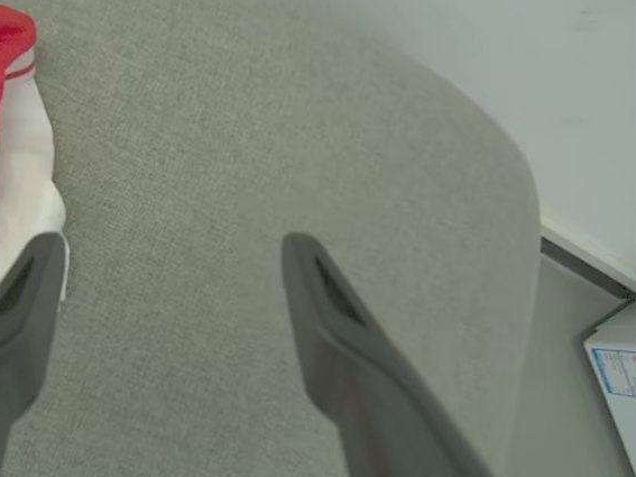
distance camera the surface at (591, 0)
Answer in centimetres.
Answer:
I'd say 50.0 centimetres.
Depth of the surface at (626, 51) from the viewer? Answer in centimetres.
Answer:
It's 54.1 centimetres away.
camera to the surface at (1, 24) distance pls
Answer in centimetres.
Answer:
It's 18.5 centimetres away.
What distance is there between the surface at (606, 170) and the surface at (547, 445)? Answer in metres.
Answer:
Straight line: 0.419 metres.
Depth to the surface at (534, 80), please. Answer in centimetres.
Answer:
Looks like 59.6 centimetres.
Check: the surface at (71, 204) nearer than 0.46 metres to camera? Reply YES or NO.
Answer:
YES
